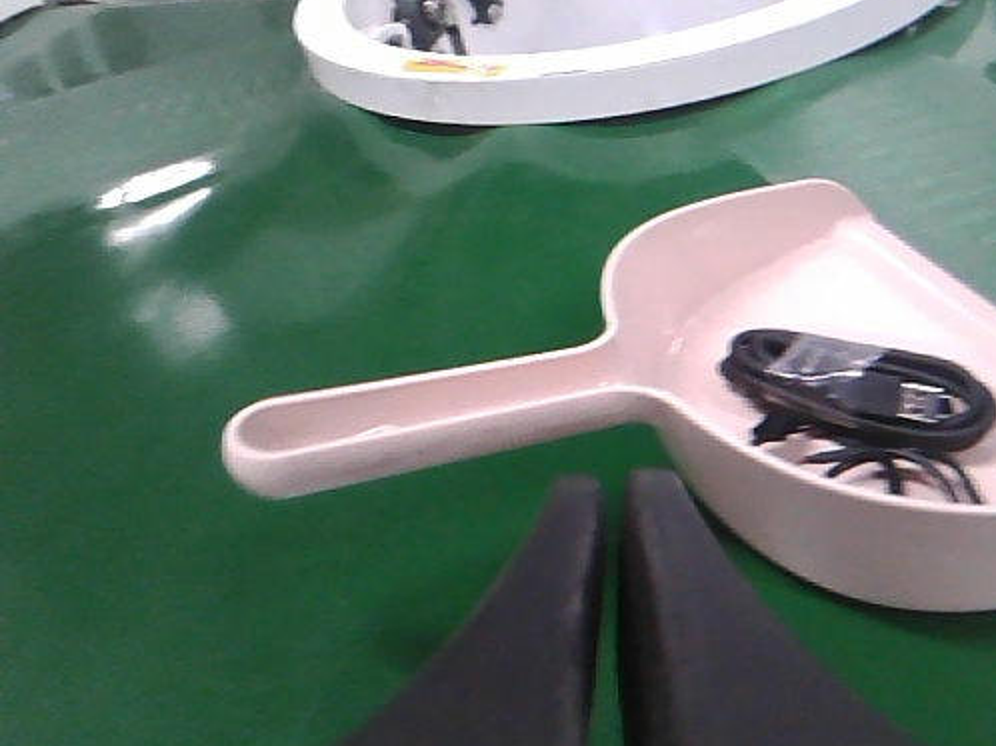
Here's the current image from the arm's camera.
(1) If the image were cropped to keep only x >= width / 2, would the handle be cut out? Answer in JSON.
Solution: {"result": "yes"}
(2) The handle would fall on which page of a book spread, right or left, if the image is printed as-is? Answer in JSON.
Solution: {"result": "left"}
